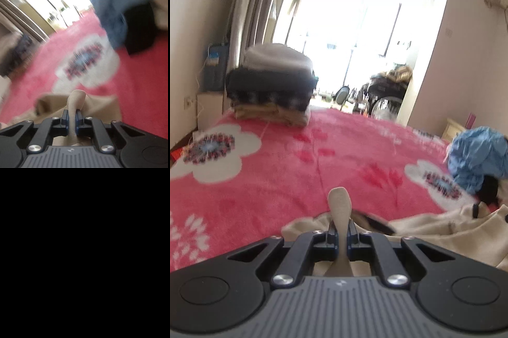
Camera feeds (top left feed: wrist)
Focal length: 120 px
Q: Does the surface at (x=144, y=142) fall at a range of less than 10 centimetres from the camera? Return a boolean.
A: true
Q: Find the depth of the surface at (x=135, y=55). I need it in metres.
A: approx. 0.222 metres
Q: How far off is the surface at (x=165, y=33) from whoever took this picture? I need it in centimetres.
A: approx. 19.4 centimetres
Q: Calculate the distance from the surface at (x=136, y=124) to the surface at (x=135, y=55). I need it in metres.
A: approx. 0.136 metres
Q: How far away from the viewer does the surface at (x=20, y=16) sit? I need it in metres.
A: approx. 1.392 metres
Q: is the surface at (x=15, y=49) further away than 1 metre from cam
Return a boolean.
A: false
